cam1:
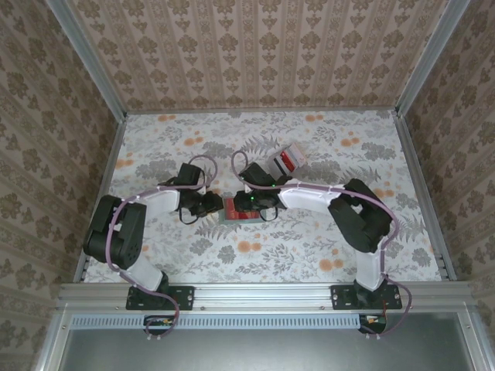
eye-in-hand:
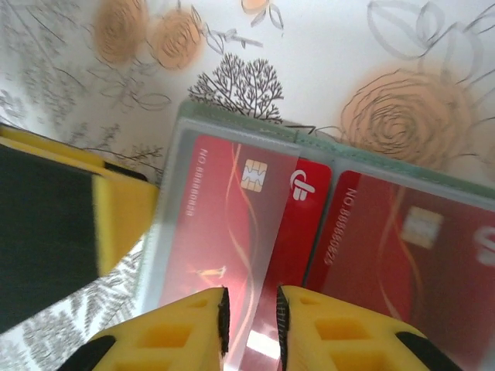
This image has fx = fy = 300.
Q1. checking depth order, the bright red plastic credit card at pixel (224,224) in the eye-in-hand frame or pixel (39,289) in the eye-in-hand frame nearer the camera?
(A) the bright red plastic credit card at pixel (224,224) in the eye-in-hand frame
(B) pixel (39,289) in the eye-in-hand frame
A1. (B)

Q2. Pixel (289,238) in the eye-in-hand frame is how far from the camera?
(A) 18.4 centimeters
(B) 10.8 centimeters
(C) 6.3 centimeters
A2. (B)

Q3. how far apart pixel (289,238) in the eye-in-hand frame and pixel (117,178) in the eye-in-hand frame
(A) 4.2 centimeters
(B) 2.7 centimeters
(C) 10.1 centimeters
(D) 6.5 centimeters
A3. (D)

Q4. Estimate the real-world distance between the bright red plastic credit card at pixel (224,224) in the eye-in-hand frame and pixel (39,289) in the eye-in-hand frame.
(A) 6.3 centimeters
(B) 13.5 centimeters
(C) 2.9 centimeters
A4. (A)

